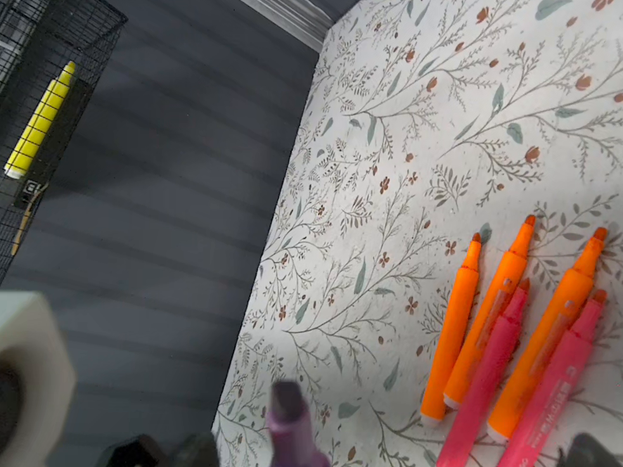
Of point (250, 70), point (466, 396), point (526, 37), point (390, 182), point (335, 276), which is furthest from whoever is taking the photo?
point (250, 70)

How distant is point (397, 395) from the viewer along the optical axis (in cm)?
31.9

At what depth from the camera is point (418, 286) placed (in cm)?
33.4

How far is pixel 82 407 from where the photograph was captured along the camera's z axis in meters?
0.604

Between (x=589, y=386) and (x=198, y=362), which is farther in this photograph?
(x=198, y=362)

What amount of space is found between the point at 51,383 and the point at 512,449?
205mm

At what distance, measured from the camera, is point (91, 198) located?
0.629 m

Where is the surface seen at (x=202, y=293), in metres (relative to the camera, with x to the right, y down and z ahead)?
(-0.152, 0.081, 0.675)

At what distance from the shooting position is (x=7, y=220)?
58.8 cm

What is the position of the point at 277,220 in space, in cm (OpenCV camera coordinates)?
(-4.6, -2.0, 67.2)

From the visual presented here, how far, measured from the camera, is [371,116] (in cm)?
50.3

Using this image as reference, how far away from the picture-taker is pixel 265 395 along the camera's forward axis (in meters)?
0.513

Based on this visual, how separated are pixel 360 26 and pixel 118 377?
563mm

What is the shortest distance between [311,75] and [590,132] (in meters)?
0.629

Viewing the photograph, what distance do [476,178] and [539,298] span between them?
0.357 ft

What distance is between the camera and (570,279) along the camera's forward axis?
0.205 meters

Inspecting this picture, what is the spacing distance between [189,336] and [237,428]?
0.533 feet

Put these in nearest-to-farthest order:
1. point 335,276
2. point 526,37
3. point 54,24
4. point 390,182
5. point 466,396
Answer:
1. point 466,396
2. point 526,37
3. point 390,182
4. point 335,276
5. point 54,24

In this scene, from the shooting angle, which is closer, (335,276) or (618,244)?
(618,244)

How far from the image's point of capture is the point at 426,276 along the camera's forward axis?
32.8 cm

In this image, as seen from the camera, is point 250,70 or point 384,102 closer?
point 384,102

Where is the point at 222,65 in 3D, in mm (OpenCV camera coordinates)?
(-136, -256, 725)

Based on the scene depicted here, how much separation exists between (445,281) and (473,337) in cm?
6.3
